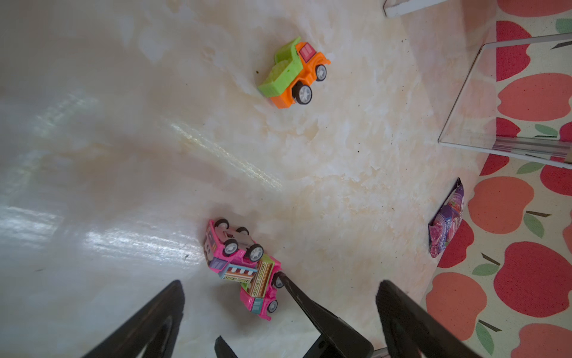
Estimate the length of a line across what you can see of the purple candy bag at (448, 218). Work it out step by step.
Physical size ≈ 15.8 cm
Opposite edges: (429, 249), (463, 194)
Size in pixels = √((463 − 429)² + (249 − 194)²) = 65 px
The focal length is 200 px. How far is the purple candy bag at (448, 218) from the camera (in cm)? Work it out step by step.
Distance = focal length × physical size ÷ size in pixels = 200 × 15.8 ÷ 65 = 48.6 cm
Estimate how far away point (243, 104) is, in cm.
15.2
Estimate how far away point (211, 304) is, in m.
0.181
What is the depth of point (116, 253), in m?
0.128
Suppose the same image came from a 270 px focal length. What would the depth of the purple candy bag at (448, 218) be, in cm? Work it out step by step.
Distance = focal length × physical size ÷ size in pixels = 270 × 15.8 ÷ 65 = 65.6 cm
